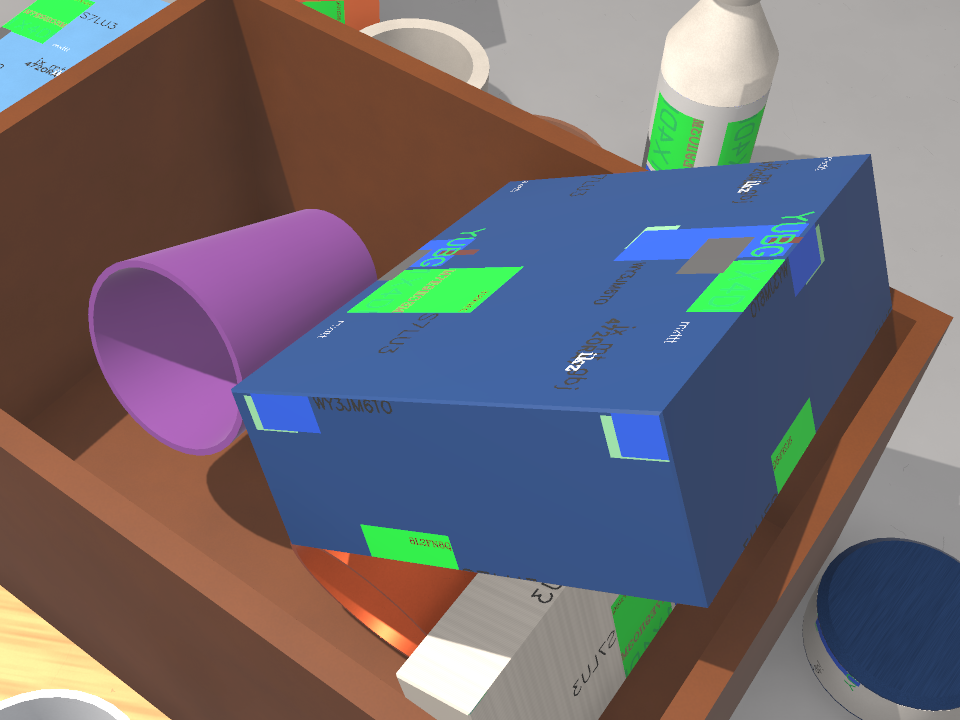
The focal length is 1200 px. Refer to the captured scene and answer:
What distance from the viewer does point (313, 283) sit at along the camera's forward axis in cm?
52.1

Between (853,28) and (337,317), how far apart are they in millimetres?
592

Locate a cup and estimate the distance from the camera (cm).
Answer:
[246, 305], 48.5 cm

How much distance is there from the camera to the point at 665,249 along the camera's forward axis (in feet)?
1.353

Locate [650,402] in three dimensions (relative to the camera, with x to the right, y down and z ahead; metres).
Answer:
(0.045, 0.011, 0.317)

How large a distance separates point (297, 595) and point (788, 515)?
0.241 metres

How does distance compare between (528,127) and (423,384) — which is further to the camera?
(528,127)

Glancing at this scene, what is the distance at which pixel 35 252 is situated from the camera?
56.5cm

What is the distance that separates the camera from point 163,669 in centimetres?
47.6

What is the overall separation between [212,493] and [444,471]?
265mm

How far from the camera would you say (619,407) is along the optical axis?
0.319m

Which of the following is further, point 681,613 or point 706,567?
point 681,613

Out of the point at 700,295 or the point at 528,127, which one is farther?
the point at 528,127

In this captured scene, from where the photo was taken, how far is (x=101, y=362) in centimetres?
52.5

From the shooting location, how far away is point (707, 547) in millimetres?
335

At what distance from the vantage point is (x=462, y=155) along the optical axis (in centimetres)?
56.4

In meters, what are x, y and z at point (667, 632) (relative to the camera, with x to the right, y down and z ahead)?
(0.087, 0.127, 0.561)

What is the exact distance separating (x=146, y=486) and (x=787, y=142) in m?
0.466
